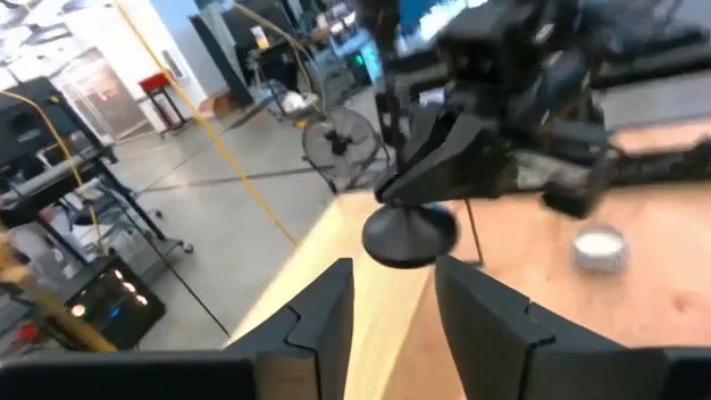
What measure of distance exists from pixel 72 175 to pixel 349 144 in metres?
1.783

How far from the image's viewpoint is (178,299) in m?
2.404

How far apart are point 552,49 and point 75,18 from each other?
6.856m

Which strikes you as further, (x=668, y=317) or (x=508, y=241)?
(x=508, y=241)

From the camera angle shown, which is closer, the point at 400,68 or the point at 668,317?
the point at 668,317

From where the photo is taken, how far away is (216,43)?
5.565 meters

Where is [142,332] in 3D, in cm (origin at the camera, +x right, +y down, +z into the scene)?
(-129.4, 80.4, 221.0)

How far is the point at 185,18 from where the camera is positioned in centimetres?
555.0

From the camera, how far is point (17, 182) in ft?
7.083

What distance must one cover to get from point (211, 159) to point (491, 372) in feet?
17.129

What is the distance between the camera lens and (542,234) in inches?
21.80

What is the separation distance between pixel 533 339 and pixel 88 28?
7002mm

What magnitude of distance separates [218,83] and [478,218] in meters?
6.205

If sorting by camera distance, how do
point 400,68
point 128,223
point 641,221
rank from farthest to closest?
point 128,223, point 400,68, point 641,221

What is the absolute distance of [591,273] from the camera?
46.7 centimetres

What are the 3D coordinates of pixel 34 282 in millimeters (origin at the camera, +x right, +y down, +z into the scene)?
(-192, 49, 218)

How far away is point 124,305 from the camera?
85.00 inches

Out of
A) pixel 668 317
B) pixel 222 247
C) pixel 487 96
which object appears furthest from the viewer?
pixel 222 247

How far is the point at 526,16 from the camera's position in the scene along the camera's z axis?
0.227m

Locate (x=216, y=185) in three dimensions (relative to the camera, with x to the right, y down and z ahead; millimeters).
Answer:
(-1511, -153, 3997)

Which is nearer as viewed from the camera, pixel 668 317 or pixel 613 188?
pixel 668 317

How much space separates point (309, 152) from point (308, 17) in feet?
9.953

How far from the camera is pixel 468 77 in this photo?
26.0cm
